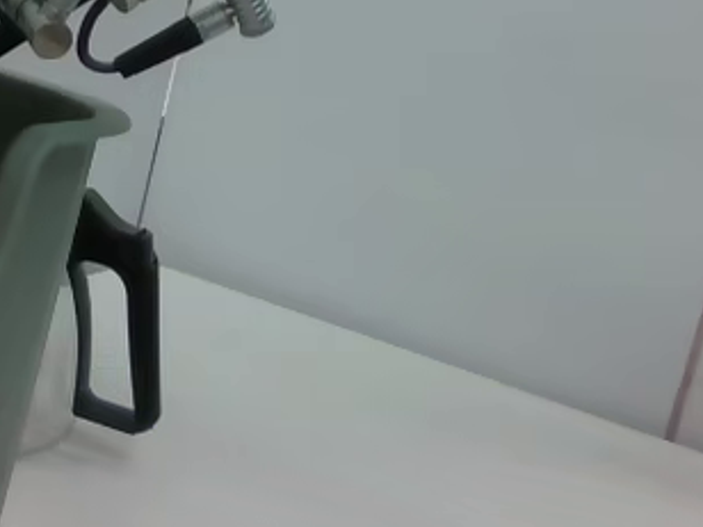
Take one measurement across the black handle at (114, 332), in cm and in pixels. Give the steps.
Physical size ≈ 10.1 cm
Opposite edges: (112, 210), (117, 429)
Size in pixels = √((117 - 112)² + (429 - 210)²) = 219 px
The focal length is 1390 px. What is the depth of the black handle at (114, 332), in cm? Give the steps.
Distance = focal length · physical size / size in pixels = 1390 · 10.1 / 219 = 64.1 cm
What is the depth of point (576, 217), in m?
0.903
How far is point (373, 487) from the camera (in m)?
0.683
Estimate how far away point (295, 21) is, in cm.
96.9
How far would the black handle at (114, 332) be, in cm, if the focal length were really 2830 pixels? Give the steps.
Distance = focal length · physical size / size in pixels = 2830 · 10.1 / 219 = 130.5 cm
